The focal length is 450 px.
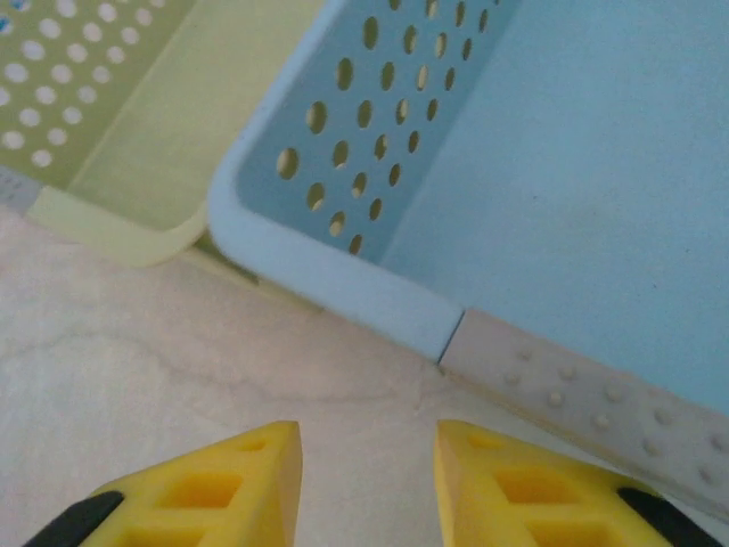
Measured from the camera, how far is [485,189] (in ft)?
0.554

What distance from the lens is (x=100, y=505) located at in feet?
0.202

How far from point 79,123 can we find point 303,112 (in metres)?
0.211

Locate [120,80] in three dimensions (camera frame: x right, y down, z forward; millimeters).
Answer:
(-143, -116, 265)

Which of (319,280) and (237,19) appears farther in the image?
(237,19)

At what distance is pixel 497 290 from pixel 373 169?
0.059m

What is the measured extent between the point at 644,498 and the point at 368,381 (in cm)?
10.7

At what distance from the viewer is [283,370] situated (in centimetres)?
17.5

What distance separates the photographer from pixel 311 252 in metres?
0.084

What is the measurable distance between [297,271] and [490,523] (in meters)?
0.051

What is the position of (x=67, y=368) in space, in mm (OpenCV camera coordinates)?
(-140, 45, 213)

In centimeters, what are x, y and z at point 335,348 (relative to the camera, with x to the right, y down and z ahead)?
(-0.9, 2.8, 17.1)

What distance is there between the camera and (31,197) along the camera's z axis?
12.8 cm

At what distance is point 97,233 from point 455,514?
0.343 ft

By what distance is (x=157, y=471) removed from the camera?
0.070 metres

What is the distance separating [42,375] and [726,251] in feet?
0.931

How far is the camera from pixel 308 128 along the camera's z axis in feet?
0.372

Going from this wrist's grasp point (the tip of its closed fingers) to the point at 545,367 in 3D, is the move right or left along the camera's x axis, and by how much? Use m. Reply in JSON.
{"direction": "right", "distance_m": 0.026}

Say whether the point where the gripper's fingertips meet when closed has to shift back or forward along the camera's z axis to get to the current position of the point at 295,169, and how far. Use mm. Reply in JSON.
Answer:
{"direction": "forward", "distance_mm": 22}

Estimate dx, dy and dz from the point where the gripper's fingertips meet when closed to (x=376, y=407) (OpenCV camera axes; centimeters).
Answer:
(0.5, 1.1, 6.4)

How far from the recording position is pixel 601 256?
14.7 centimetres

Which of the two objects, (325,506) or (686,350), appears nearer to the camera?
(686,350)

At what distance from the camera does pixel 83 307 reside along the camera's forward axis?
224 mm

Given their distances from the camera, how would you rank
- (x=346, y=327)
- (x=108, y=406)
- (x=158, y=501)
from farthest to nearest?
(x=108, y=406) > (x=346, y=327) > (x=158, y=501)

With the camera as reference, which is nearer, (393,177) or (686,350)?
(686,350)

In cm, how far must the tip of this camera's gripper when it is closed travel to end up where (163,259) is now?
6.1

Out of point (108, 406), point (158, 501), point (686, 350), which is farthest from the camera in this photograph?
point (108, 406)
